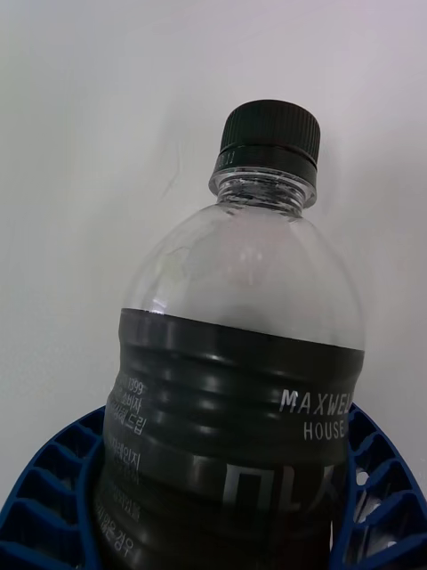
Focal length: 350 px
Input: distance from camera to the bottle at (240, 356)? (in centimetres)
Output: Approximately 7.7 centimetres.
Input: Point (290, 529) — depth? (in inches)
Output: The depth is 3.1 inches.
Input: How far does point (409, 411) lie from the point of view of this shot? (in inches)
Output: Somewhere near 4.8 inches.
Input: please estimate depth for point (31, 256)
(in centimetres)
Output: Approximately 16.2 centimetres.
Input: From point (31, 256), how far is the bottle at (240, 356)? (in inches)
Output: Around 5.0 inches, point to point.
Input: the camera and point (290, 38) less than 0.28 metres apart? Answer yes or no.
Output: yes
